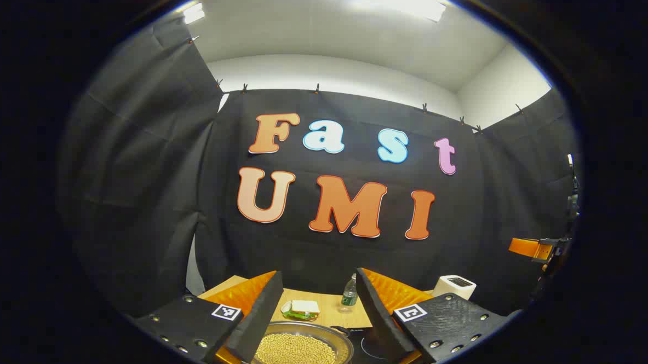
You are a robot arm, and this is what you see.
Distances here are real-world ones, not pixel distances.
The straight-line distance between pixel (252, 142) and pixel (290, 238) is 64.7 cm.
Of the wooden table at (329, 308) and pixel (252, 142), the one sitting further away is pixel (252, 142).
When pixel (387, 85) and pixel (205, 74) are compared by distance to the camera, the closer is pixel (205, 74).
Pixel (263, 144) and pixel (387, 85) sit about 113.6 cm from each other.
